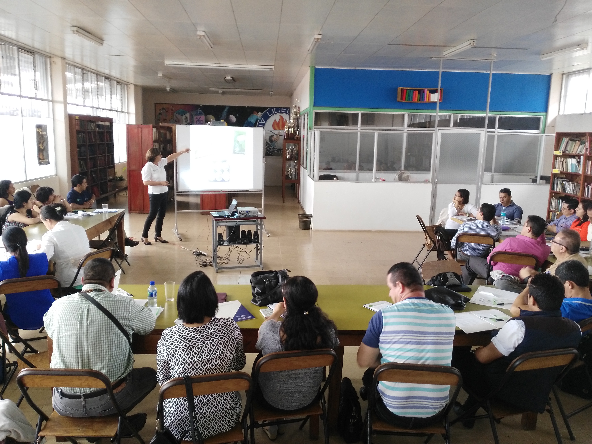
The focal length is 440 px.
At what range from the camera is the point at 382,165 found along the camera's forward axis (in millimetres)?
8322

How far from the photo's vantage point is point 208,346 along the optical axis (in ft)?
6.63

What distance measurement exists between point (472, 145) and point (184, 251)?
549cm

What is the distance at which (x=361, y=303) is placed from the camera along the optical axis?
288 cm

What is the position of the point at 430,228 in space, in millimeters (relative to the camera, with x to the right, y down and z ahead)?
(1806, 93, 5857)

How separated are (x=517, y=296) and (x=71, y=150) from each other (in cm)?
926

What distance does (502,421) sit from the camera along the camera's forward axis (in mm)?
2855

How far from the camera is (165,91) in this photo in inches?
589

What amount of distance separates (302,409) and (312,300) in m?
0.60

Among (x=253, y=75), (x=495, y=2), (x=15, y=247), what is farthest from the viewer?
(x=253, y=75)

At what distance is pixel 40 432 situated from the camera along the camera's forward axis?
202 centimetres

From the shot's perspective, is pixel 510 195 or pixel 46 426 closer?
pixel 46 426

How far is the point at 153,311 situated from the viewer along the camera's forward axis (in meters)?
2.67

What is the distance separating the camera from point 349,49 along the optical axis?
7083 mm

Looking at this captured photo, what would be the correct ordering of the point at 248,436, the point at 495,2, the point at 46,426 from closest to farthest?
the point at 46,426 → the point at 248,436 → the point at 495,2

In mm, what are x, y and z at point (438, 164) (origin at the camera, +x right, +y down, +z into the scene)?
(2684, -1075, 8221)

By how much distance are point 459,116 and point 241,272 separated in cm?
603

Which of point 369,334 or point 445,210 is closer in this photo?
point 369,334

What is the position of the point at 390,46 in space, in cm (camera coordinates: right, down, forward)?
(147, -273, 680)

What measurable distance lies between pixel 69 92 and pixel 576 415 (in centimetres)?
1053

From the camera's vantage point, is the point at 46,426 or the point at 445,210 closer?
the point at 46,426

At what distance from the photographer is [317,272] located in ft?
19.2

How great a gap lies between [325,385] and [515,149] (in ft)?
26.9
